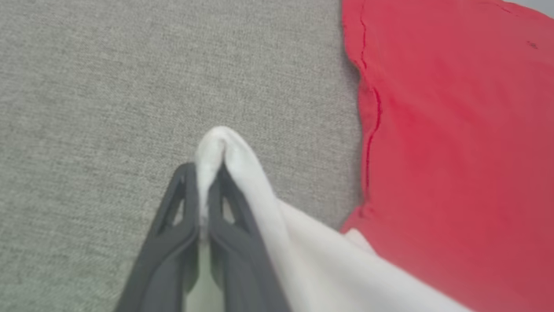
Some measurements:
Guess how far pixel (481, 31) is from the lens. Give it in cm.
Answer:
27.7
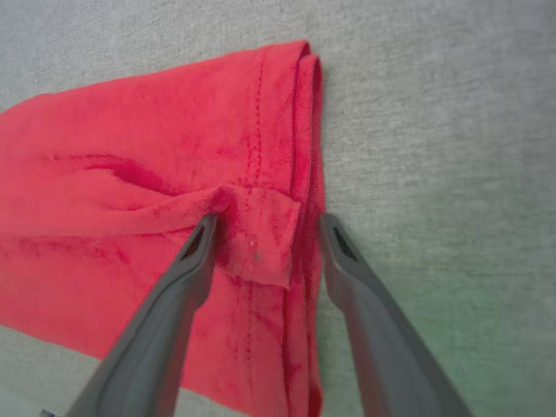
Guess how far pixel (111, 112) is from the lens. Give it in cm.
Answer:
13.1
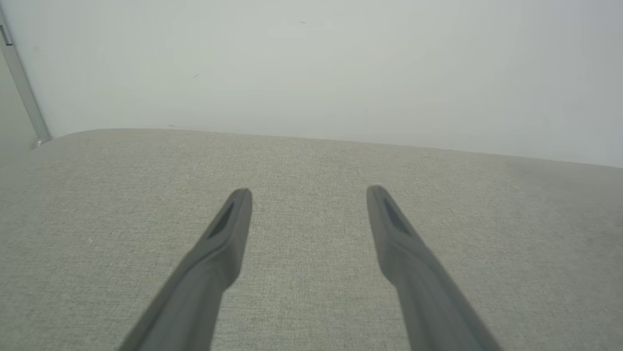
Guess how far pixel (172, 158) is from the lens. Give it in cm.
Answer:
38.5
